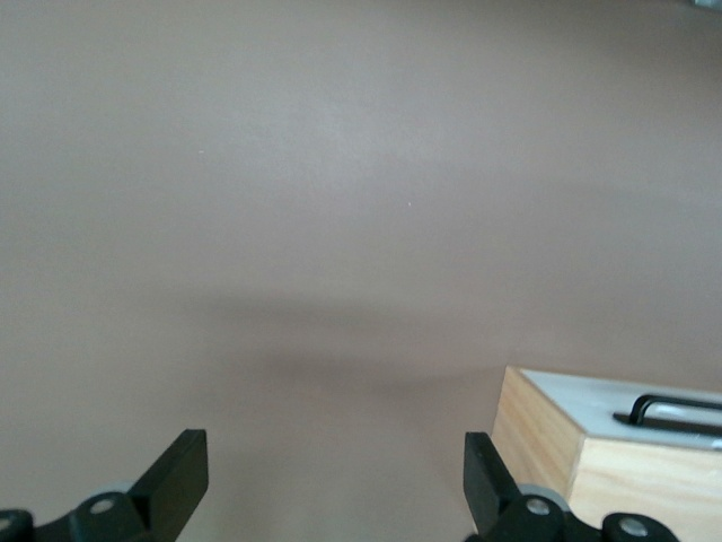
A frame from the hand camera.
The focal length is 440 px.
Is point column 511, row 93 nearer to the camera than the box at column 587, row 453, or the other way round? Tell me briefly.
The box at column 587, row 453 sits closer.
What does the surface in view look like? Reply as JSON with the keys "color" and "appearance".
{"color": "greyish beige", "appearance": "plain and smooth, with soft shadows"}
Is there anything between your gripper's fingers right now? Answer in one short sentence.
No, the gripper is open and isn't holding anything.
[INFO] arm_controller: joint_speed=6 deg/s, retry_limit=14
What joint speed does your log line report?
6 deg/s
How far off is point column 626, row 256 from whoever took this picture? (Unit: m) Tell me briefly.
0.606 metres.
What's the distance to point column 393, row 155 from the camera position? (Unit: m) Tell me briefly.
About 0.565 metres from the camera.
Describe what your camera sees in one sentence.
Two black gripper fingers are spread open over a plain greyish-beige surface, with a light wooden box that has a pale top and a black handle at the lower right.
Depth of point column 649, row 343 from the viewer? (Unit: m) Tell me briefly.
It's roughly 0.628 metres from the lens.
